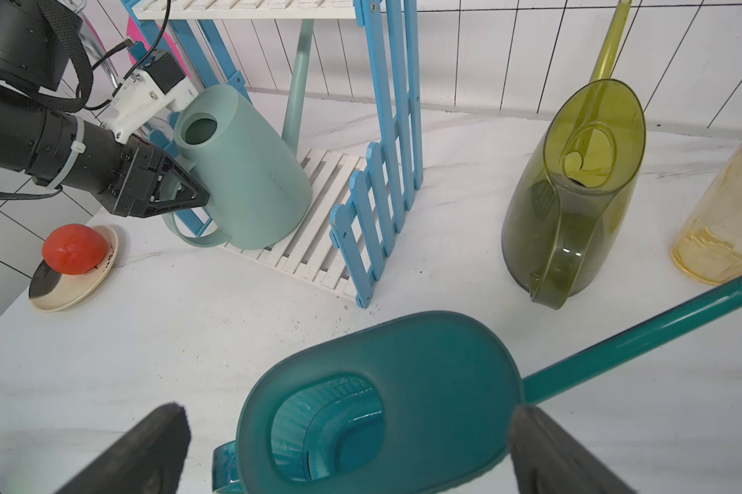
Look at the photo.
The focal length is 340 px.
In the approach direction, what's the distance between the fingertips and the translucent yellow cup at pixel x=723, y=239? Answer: Around 212 mm to go.
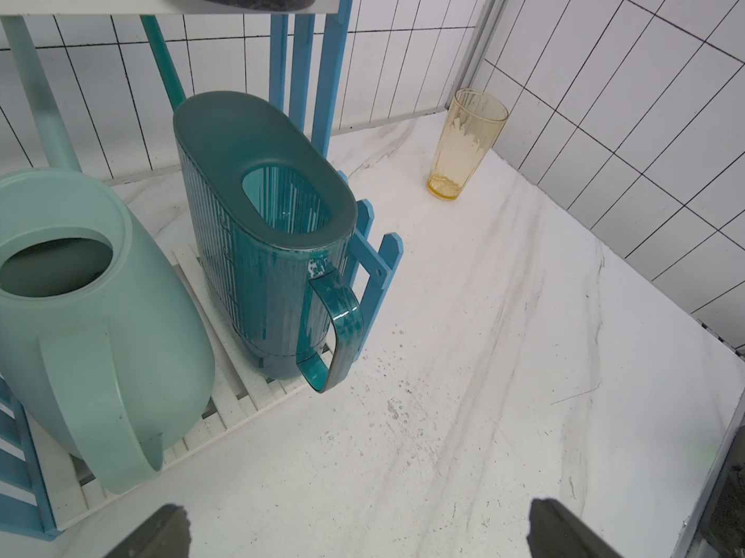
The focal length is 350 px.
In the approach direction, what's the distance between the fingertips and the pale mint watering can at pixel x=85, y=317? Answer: Around 97 mm to go.
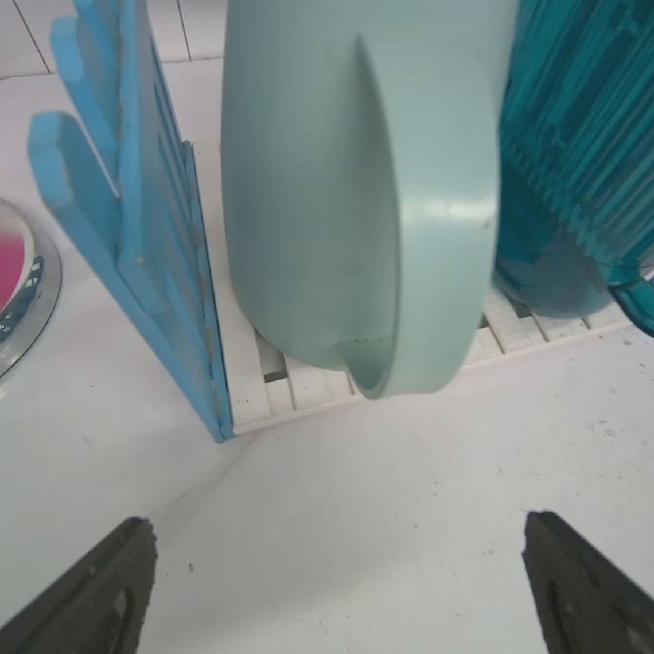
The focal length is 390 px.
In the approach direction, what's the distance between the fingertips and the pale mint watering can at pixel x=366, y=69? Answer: Around 45 mm to go.
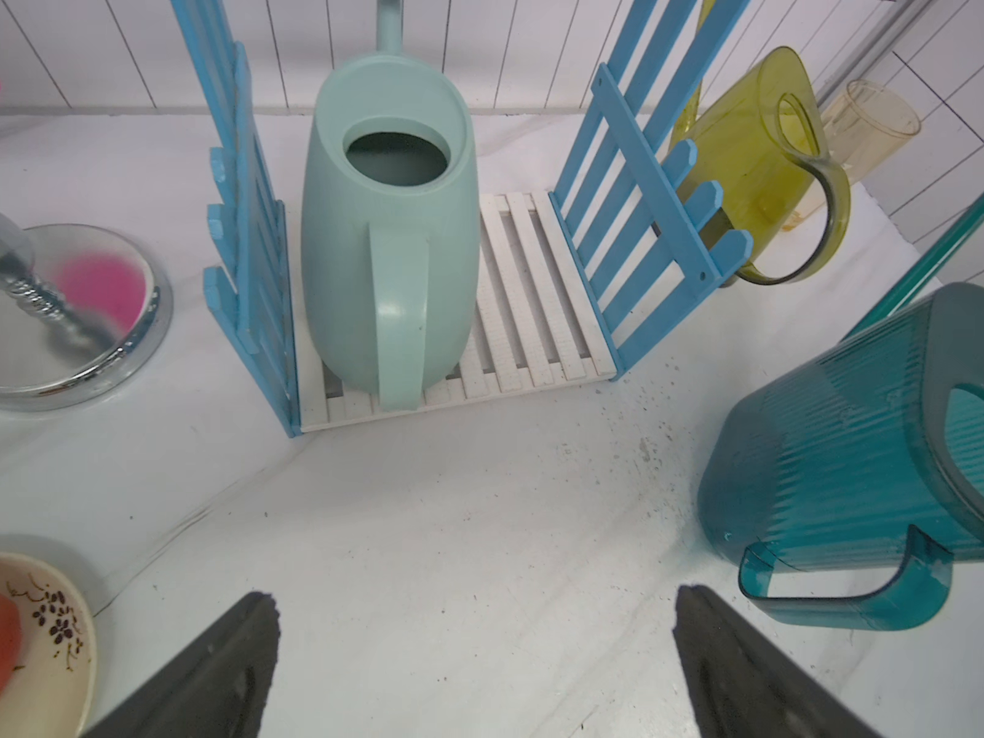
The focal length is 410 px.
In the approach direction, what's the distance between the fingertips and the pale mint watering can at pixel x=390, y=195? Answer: Around 144 mm to go.
